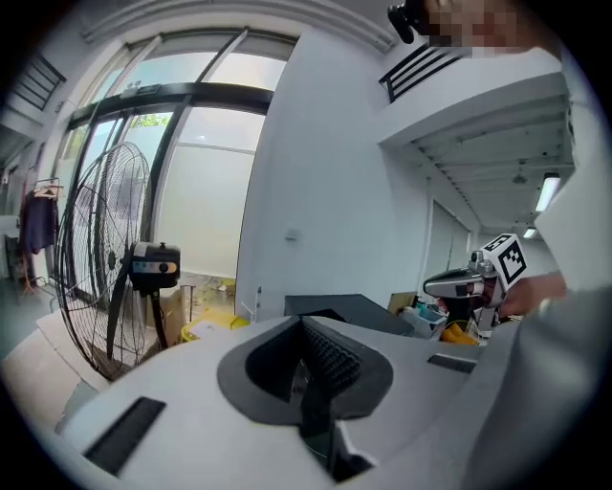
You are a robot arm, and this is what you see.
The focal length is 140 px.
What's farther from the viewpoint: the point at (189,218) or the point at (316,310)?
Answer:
the point at (189,218)
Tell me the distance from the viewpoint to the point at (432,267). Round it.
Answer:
~218 cm
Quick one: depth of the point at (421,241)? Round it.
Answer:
~169 cm
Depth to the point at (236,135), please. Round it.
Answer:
~113 cm
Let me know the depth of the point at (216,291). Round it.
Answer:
~118 cm
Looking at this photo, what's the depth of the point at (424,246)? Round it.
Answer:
~174 cm
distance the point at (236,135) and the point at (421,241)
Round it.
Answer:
~256 cm
